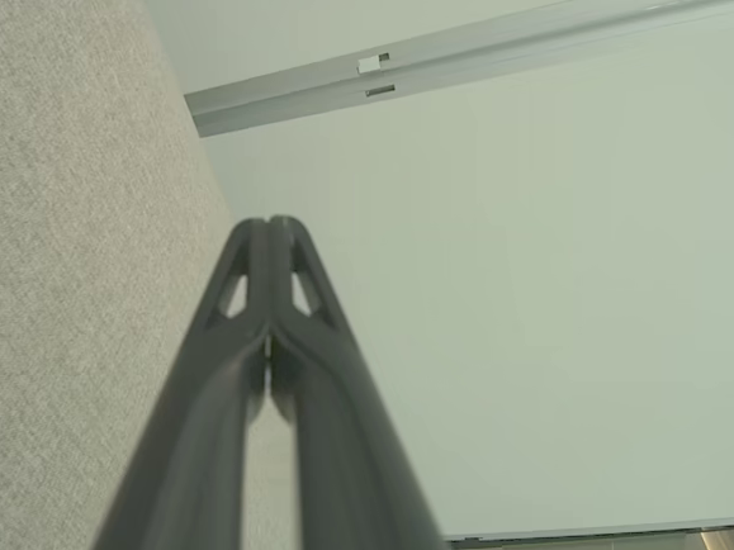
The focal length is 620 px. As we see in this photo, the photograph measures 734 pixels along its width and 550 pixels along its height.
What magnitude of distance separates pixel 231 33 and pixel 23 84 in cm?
45.5

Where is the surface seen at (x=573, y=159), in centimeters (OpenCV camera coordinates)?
(22.8, -13.2, 74.0)

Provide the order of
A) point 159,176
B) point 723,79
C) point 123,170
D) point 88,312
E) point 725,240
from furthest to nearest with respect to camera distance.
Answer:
point 725,240 → point 723,79 → point 159,176 → point 123,170 → point 88,312

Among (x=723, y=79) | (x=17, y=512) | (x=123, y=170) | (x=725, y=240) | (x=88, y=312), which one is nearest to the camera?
(x=17, y=512)

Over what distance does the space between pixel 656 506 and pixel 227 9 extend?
41.54 inches

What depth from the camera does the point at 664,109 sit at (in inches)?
27.63

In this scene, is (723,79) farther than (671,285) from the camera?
No

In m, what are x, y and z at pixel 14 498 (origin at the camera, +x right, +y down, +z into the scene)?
(-0.110, 0.071, 0.185)

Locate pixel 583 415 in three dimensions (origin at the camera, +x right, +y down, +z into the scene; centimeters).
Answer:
(31.4, 20.5, 102.2)

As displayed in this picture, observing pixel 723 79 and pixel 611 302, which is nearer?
pixel 723 79

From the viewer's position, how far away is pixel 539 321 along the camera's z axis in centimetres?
91.1

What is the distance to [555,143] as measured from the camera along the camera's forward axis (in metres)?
0.725

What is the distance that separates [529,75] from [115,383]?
0.559m

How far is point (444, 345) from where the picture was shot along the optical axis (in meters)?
0.943

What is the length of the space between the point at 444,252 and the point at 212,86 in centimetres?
36.0

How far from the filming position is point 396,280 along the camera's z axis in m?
0.857

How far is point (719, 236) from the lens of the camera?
0.820 metres

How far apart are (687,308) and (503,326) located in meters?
0.227

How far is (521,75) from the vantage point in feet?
2.189

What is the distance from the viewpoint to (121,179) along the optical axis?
0.903 ft

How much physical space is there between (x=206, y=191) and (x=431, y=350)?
61.0 centimetres

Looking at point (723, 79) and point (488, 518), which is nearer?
point (723, 79)

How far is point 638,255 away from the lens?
838mm
